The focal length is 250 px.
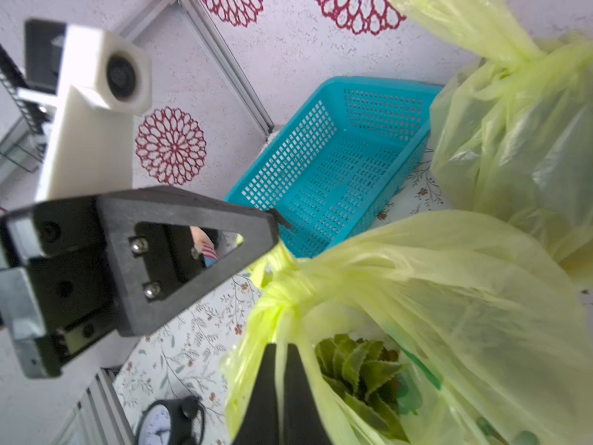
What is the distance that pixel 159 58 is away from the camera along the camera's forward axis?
20.15 inches

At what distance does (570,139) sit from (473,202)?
0.086m

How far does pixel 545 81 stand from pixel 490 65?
0.127 feet

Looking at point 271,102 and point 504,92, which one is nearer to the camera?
point 504,92

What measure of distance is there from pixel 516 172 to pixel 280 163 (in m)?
0.398

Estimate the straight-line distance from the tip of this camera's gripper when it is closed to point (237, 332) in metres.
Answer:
0.404

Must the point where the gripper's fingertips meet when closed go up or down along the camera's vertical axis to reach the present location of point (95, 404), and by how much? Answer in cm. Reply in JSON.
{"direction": "down", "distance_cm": 32.3}

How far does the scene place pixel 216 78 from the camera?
620mm

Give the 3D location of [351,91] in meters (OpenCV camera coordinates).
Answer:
(0.109, -0.245, 0.500)

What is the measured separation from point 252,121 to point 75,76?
666 mm

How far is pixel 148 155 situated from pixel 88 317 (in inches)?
20.78

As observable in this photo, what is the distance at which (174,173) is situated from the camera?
0.596m

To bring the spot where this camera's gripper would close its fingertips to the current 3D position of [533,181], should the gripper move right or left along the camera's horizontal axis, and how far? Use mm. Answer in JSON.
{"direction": "right", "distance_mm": 173}

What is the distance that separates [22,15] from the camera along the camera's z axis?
35.4cm

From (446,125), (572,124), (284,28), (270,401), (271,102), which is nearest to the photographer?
(270,401)

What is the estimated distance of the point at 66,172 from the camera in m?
0.113

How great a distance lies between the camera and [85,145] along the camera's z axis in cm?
11.9

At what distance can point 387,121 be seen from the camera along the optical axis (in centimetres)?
49.0

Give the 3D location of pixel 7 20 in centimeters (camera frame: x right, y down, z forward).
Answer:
(-43.9, -28.6, 34.4)

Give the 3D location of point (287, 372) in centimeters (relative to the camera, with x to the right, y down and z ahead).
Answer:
(-0.3, 4.3, 7.8)

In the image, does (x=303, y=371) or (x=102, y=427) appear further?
(x=102, y=427)

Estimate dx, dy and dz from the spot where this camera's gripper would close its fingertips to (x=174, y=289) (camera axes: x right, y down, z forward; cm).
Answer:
(-5.9, -1.6, 3.0)

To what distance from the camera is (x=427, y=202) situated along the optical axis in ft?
1.379

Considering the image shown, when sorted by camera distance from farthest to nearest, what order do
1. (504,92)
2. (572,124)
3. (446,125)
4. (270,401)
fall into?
(446,125), (504,92), (572,124), (270,401)

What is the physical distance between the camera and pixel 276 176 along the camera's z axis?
0.535 meters

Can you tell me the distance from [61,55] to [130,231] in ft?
0.280
